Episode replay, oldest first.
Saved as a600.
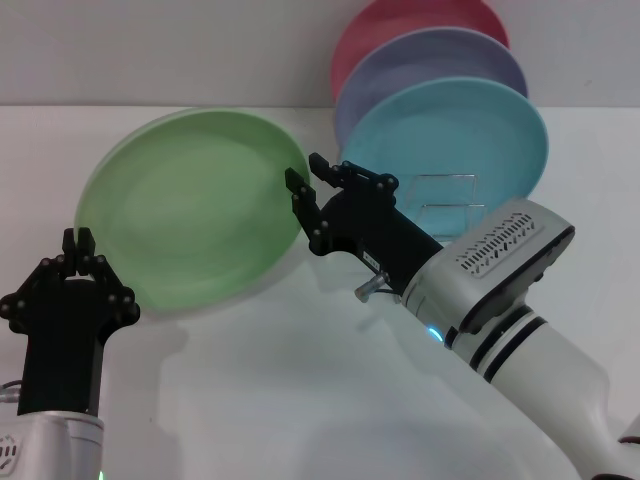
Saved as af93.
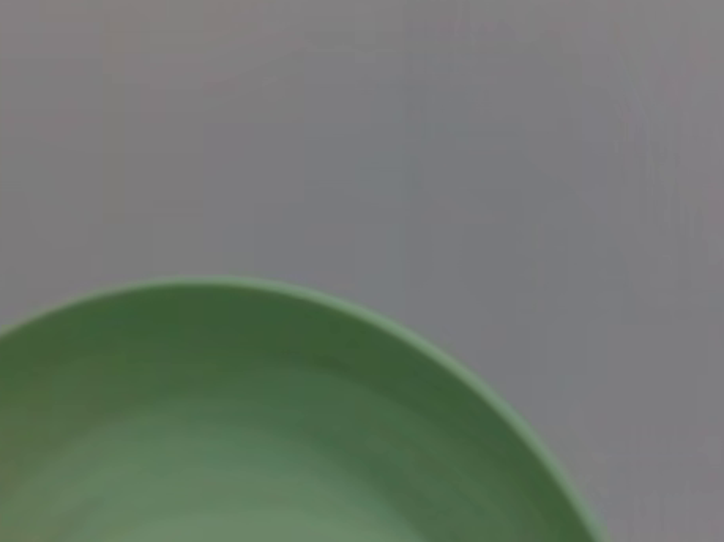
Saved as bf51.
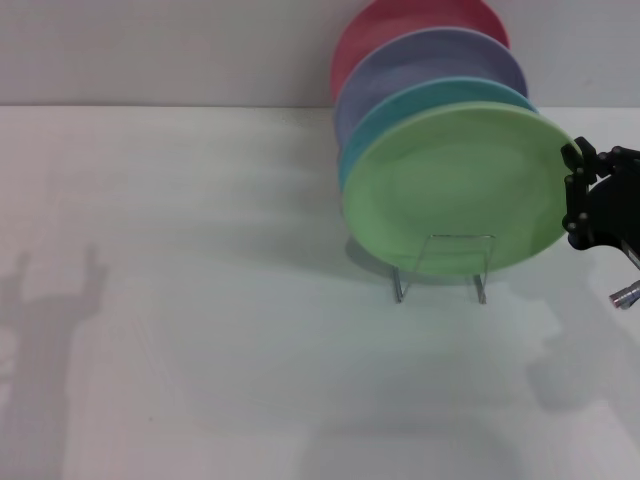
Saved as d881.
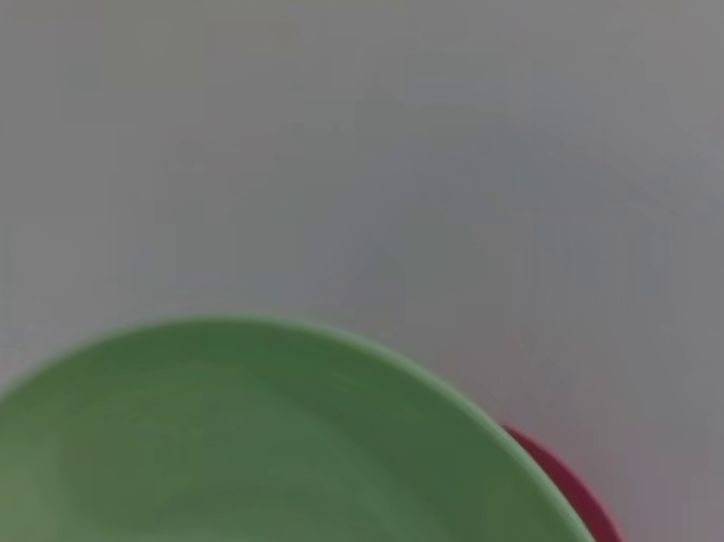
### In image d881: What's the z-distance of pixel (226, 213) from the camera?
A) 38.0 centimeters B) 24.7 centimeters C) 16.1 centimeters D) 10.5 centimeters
A)

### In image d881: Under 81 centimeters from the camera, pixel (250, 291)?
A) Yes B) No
A)

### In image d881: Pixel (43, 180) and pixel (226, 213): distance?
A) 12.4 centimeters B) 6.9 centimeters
B)

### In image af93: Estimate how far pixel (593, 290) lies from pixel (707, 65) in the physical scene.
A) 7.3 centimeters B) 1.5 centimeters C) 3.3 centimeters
A)

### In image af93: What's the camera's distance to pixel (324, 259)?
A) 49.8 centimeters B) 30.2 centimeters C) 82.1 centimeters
B)

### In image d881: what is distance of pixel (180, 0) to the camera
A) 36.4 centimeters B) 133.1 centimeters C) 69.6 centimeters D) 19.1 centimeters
A)

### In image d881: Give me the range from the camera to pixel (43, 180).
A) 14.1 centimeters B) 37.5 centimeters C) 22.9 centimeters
B)

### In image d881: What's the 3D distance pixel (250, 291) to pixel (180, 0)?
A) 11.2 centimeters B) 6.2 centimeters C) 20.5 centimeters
A)

